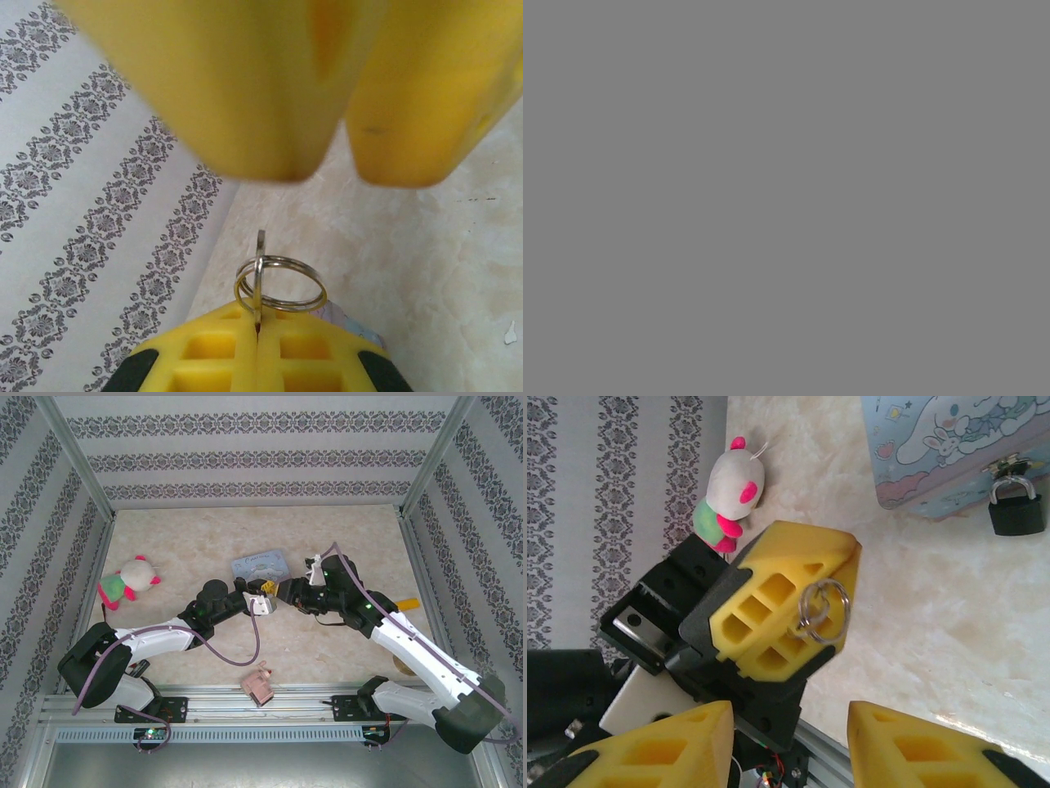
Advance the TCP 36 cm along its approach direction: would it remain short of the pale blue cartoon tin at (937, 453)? no
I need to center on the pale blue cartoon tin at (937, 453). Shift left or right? right
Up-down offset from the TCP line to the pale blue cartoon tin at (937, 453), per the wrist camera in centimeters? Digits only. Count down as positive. -6.5
